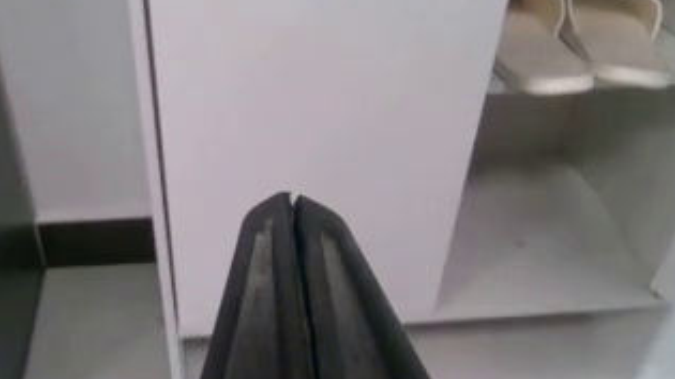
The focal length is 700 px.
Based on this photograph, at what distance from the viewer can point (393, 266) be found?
0.599 meters

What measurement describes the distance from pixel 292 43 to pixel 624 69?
0.267 metres

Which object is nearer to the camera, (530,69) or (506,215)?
(530,69)

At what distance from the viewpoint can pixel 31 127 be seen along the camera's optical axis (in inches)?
28.78

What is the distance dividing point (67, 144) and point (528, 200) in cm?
50.5

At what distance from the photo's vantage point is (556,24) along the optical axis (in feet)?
2.082

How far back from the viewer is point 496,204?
77.2cm

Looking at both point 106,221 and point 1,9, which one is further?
point 106,221

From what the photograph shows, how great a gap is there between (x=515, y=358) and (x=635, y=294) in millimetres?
125

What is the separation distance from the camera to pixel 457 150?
542 millimetres

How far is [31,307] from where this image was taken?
29.34 inches

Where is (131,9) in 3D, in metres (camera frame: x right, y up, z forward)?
(-0.130, 0.113, 0.436)

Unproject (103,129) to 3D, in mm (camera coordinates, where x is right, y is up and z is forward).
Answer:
(-257, 66, 750)

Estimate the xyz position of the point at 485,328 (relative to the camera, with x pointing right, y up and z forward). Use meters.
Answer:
(0.148, -0.143, 0.728)

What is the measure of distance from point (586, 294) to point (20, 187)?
593 millimetres

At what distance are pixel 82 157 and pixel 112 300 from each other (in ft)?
0.566

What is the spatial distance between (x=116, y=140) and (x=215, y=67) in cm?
33.3

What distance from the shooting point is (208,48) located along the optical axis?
1.516ft

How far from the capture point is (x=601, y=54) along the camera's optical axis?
59.9 cm

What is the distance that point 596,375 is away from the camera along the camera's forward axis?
0.731m
